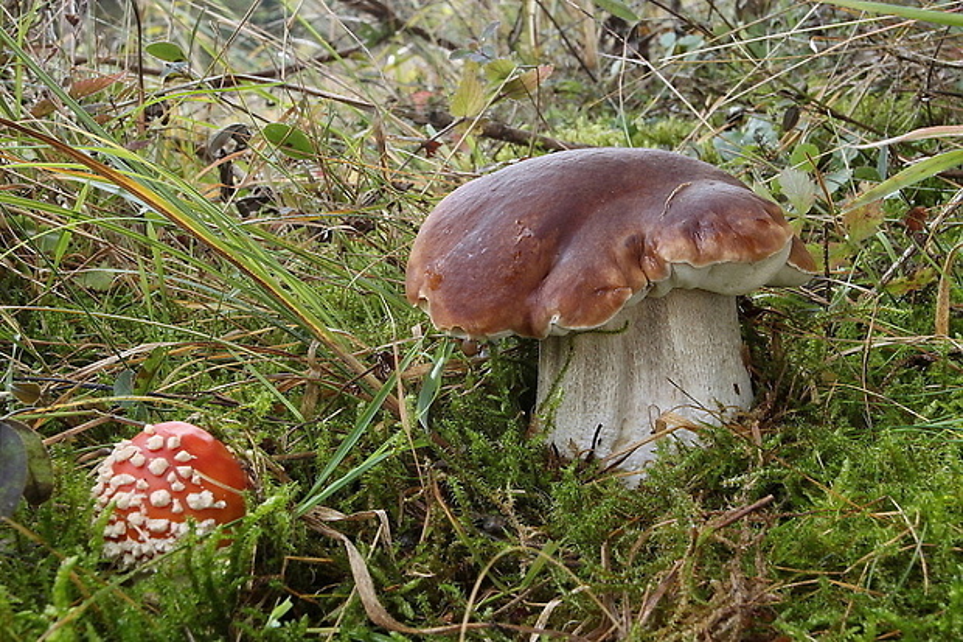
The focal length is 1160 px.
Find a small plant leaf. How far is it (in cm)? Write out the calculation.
Position in the image: (432, 384)
Edges: (418, 422), (449, 341)
Apparent span = sqrt((449 - 418)^2 + (422 - 341)^2) = 87 px
Real span: about 3.3 cm
Depth = focal length * real span / apparent span = 1160 * 3.3 / 87 = 44.0 cm
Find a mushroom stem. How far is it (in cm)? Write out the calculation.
Position in the image: (643, 378)
Edges: (544, 425), (740, 333)
Apparent span = sqrt((740 - 544)^2 + (425 - 333)^2) = 217 px
Real span: about 9.1 cm
Depth = focal length * real span / apparent span = 1160 * 9.1 / 217 = 48.6 cm
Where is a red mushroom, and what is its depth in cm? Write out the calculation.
Position in the image: (166, 490)
Edges: (104, 529), (230, 453)
Apparent span = sqrt((230 - 104)^2 + (529 - 453)^2) = 147 px
Real span: about 5.2 cm
Depth = focal length * real span / apparent span = 1160 * 5.2 / 147 = 41.0 cm
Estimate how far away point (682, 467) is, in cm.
45.7
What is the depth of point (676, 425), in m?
0.48
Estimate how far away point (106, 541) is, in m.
0.41
